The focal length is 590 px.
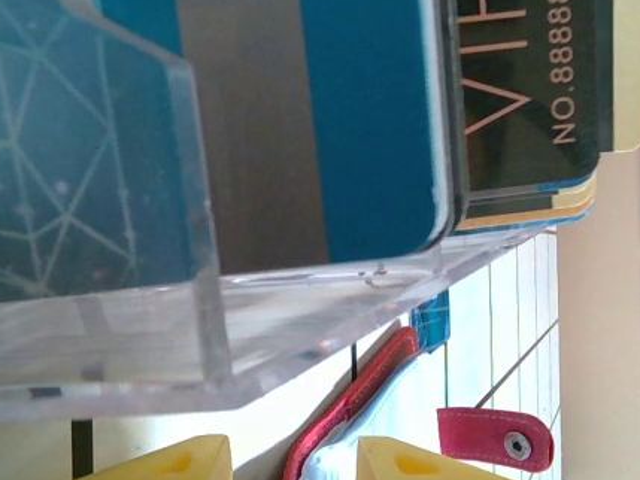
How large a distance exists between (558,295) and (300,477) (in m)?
0.655

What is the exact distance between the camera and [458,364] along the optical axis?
28.3cm

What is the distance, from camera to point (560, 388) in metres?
0.710

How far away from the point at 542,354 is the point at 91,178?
1.879 ft

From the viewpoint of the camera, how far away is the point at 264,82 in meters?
0.052

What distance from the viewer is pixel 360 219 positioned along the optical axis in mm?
55

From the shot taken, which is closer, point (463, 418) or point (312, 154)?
point (312, 154)

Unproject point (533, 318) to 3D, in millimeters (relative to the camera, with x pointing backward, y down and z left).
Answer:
(-510, 66, -180)

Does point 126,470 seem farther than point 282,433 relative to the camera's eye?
No

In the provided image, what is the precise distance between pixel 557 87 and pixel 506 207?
0.057 ft

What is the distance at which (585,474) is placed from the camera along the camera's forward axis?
73.4 cm

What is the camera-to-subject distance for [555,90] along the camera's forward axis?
0.081 metres

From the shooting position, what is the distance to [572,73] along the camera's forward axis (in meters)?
0.079

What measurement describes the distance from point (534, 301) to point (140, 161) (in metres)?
0.516

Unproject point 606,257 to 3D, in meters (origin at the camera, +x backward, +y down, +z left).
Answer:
(-0.732, 0.021, -0.345)

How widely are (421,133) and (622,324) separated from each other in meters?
0.766

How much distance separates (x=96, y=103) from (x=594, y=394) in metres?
0.791

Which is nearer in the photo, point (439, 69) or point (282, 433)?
point (439, 69)

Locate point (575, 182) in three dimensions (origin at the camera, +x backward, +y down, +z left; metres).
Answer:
(-0.084, -0.008, -0.035)

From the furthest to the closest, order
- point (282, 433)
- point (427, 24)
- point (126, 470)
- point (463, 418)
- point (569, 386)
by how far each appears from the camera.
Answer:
point (569, 386) > point (463, 418) > point (282, 433) > point (126, 470) > point (427, 24)

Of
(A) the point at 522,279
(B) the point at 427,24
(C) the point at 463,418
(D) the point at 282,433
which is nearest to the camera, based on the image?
(B) the point at 427,24

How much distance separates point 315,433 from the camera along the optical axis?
5.55 inches

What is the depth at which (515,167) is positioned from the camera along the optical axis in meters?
0.085
